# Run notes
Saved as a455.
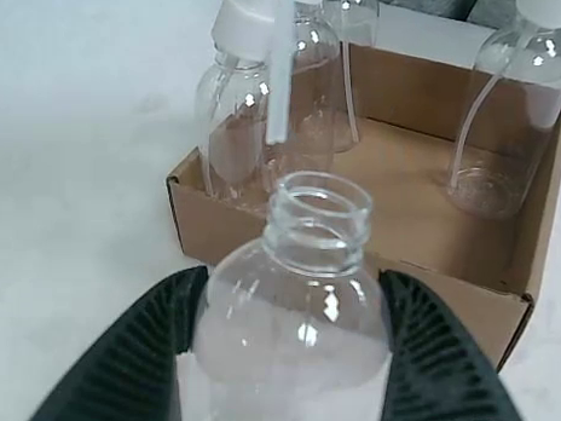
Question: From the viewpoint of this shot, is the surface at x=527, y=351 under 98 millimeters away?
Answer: no

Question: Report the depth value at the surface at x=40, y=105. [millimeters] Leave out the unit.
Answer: 369

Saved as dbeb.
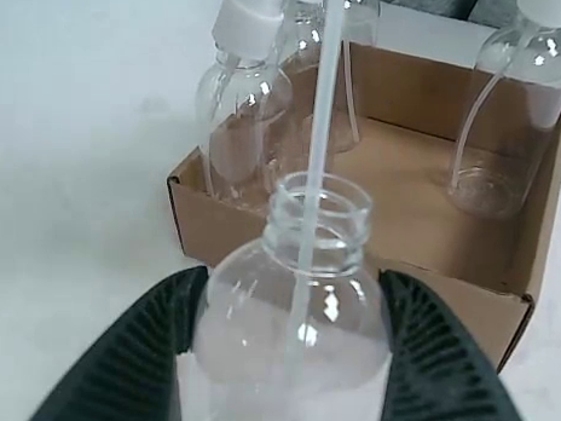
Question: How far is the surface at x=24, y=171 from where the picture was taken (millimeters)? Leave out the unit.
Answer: 321

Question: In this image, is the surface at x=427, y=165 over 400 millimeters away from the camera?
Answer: no

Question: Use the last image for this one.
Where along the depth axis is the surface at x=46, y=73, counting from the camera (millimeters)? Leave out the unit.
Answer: 397

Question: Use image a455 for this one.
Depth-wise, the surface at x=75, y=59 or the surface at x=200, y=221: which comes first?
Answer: surface at x=200, y=221

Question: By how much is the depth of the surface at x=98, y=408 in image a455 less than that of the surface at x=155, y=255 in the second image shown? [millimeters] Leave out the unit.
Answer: 190

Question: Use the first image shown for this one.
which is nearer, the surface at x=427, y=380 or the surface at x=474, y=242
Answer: surface at x=427, y=380

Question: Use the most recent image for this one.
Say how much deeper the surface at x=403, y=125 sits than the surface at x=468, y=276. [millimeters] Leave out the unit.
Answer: 82

